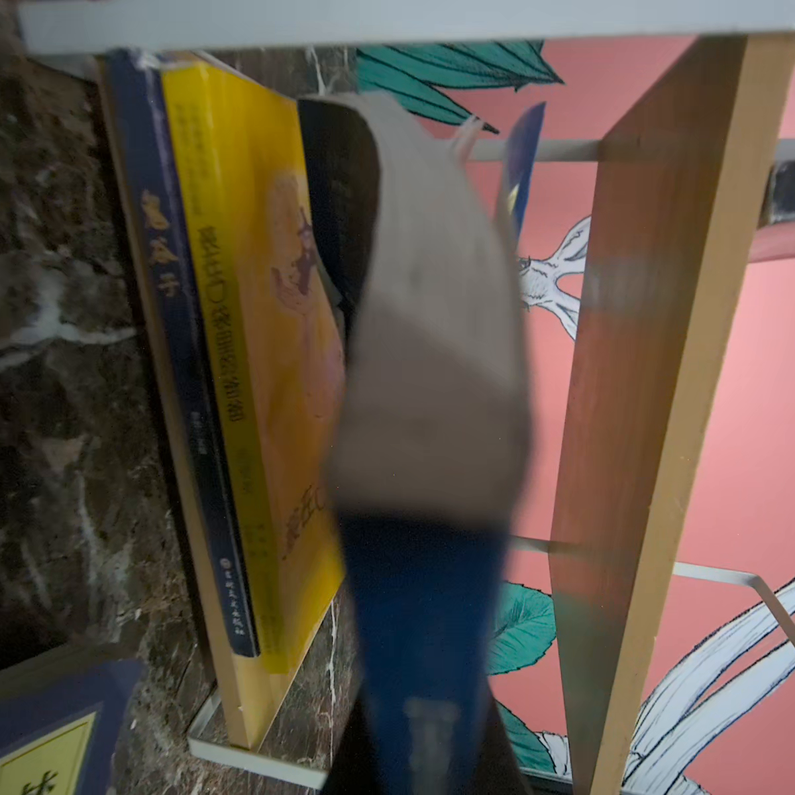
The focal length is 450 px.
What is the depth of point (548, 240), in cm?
43.6
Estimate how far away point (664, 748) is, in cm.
61.4
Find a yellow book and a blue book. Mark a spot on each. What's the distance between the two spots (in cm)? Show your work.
Yellow book: at (275, 346), depth: about 16.3 cm
Blue book: at (138, 108), depth: about 12.3 cm
Difference across the image: about 6.1 cm
Depth difference = 16.3 - 12.3 = 4.0 cm
Distance = sqrt(difference across the image^2 + depth difference^2) = sqrt(6.1^2 + 4.0^2) = 7.3 cm
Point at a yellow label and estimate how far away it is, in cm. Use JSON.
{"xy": [41, 768], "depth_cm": 13.2}
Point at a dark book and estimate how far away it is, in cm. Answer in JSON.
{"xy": [19, 733], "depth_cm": 12.4}
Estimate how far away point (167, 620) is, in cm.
21.2
